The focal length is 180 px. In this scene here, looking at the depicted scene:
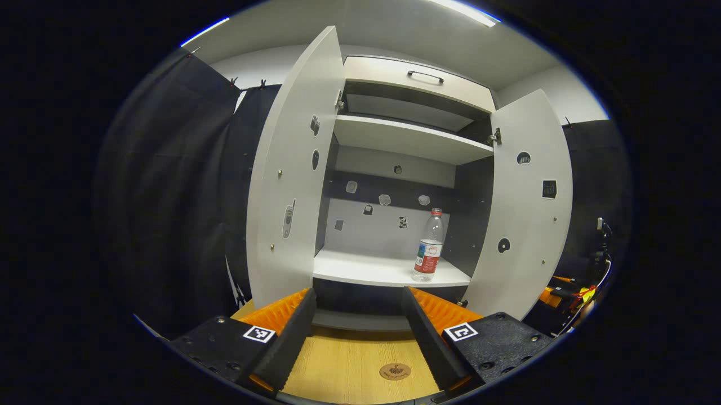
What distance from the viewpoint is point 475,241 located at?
0.471m

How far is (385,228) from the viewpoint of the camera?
2.230ft

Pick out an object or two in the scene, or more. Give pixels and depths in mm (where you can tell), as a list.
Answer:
- pale wooden desk (354, 360)
- open grey-white cabinet (417, 141): 490 mm

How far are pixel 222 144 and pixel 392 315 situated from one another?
111.8cm

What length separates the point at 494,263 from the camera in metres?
0.345

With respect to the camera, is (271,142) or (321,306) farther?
(321,306)

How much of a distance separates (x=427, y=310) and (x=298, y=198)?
0.753 ft

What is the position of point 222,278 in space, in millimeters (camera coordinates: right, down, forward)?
(-708, 425, 657)

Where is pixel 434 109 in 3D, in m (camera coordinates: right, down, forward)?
(0.255, -0.372, 0.496)

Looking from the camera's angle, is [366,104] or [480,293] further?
[366,104]

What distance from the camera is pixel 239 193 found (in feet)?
2.394

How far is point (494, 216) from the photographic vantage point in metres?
0.387

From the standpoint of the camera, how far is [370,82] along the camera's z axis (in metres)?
0.392

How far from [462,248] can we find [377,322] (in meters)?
0.399

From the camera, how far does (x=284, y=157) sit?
0.186 meters

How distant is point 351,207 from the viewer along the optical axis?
2.215 ft

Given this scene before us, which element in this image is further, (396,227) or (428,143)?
(396,227)

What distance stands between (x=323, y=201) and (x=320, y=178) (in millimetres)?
173
